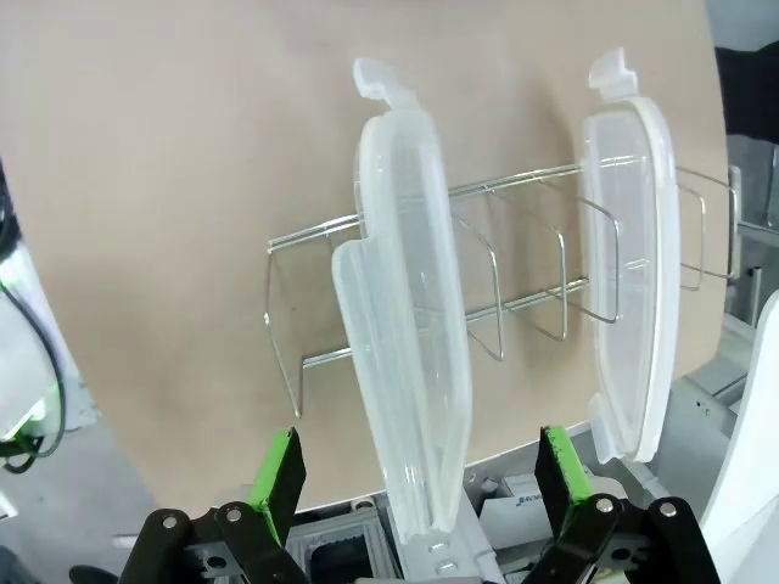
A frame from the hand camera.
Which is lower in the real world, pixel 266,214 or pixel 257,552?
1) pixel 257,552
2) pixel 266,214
2) pixel 266,214
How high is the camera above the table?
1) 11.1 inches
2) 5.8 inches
1) 11.1 inches
